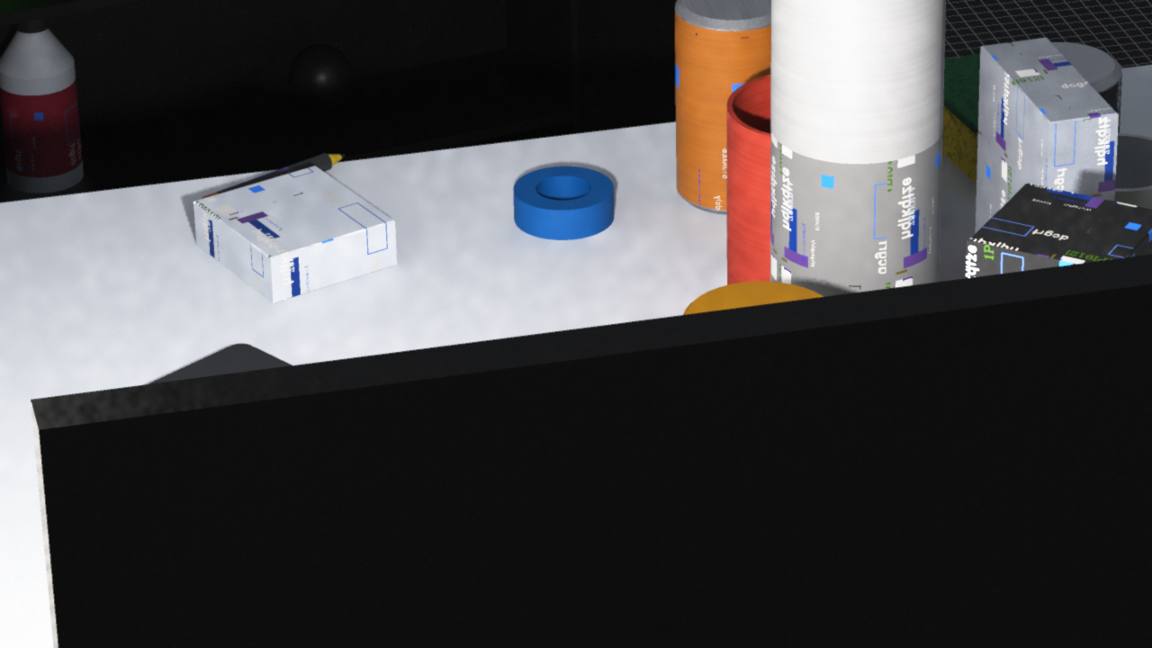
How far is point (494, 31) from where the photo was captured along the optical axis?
3.871 metres

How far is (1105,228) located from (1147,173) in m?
0.274

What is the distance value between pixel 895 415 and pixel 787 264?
80.7 centimetres

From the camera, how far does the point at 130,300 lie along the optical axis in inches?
91.94

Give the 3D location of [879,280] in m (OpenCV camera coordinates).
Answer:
(0.155, -0.022, 2.147)

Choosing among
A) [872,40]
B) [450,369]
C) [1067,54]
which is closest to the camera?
[450,369]

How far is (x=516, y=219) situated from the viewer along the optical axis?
240.7 centimetres

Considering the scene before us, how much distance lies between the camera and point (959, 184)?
2.444 m

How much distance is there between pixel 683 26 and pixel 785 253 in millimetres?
253

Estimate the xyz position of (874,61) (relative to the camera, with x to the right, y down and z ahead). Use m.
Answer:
(0.148, -0.130, 2.089)

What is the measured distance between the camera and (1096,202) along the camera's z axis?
6.569ft

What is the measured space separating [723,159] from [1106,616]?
100.3cm

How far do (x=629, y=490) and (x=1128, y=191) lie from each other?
2.901 ft

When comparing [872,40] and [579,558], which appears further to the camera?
[872,40]

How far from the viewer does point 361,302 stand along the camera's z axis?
2327mm

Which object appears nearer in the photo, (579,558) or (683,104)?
(579,558)

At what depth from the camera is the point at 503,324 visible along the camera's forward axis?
230.1 cm

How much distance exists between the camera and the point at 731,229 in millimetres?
2299

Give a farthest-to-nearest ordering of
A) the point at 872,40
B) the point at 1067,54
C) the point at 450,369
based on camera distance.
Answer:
1. the point at 1067,54
2. the point at 872,40
3. the point at 450,369

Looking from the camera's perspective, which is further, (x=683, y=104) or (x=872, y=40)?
(x=683, y=104)

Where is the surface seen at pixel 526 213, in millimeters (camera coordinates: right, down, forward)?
(-28, -63, 2393)

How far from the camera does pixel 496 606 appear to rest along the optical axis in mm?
1356

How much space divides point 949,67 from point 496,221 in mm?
297
